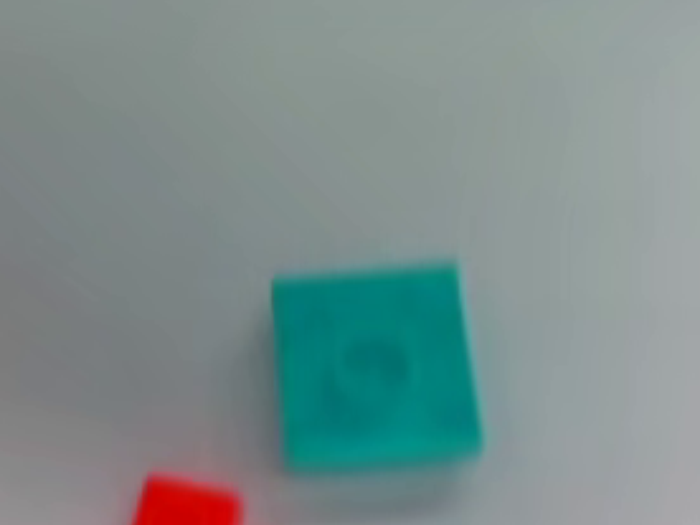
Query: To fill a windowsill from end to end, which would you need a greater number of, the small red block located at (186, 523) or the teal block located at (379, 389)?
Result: the small red block
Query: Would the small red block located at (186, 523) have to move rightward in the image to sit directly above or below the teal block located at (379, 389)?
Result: yes
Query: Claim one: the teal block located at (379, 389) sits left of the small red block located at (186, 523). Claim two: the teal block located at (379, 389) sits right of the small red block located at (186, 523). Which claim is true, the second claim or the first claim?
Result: the second claim
